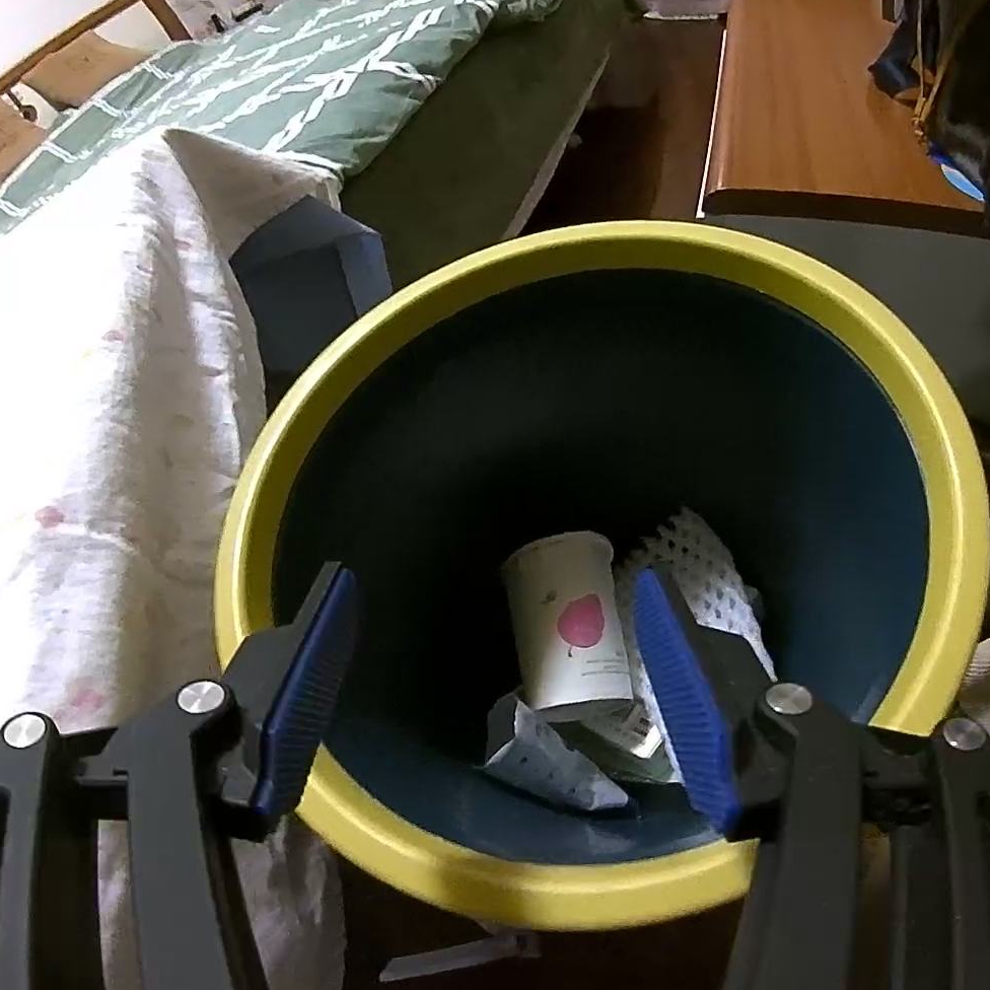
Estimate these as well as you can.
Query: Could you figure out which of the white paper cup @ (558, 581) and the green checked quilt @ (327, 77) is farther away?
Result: The green checked quilt.
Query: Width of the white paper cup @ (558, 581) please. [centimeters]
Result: Roughly 5.3 centimeters.
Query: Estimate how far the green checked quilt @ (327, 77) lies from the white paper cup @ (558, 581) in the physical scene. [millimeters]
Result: Roughly 941 millimeters.
